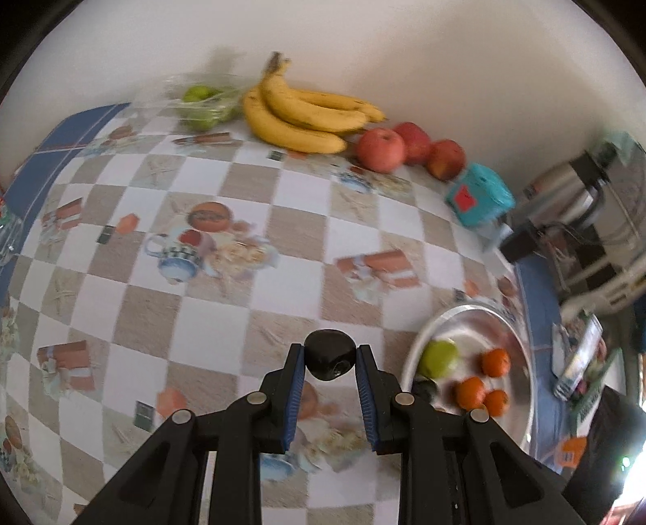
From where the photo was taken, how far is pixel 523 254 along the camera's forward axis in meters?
0.29

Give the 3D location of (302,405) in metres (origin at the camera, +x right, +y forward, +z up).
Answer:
(-0.019, 0.191, -0.123)

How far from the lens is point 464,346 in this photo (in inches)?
10.22

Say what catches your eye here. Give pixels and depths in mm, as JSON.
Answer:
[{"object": "table", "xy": [281, 226], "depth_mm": 271}, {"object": "small round black fruit", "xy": [329, 353], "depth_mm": 113}]

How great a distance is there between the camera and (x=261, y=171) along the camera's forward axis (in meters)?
0.30

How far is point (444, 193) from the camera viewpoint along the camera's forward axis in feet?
1.31

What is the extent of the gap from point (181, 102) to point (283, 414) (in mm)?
400

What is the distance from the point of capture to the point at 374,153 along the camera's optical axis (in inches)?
12.96

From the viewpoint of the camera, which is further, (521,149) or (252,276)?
(521,149)

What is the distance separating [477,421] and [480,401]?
216mm

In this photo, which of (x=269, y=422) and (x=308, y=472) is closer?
(x=269, y=422)

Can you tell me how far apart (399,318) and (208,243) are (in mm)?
217

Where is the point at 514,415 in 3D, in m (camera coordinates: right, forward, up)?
(0.262, 0.217, -0.202)

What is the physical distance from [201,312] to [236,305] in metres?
0.03

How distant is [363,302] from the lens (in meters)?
0.25

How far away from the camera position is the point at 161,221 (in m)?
0.24

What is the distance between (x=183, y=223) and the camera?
9.60 inches
